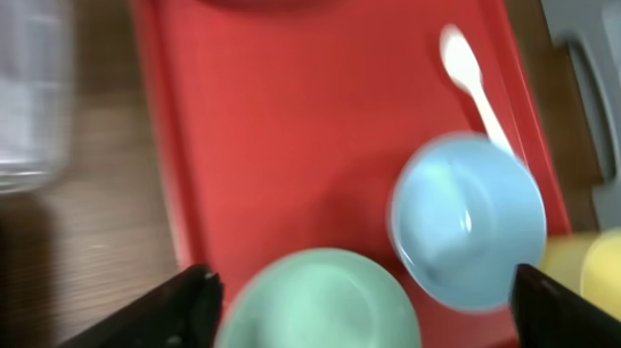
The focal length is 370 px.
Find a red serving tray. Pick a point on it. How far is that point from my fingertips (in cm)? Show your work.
Where the fingertips would meet: at (361, 283), depth ≈ 9.5 cm
Red serving tray: at (302, 90), depth ≈ 28.9 cm
Ahead = object depth - fingertip depth = 28.9 - 9.5 = 19.4 cm
Right of the fingertips ≈ -4.8 cm
Down from the fingertips ≈ -8.2 cm
Distance = √(ahead² + right² + down²) = √(19.4² + (-4.8)² + (-8.2)²) = 21.6 cm
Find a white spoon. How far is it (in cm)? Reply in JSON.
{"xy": [459, 60], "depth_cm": 32.1}
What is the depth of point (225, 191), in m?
0.260
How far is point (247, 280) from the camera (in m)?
0.254
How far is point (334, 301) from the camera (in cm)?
26.0
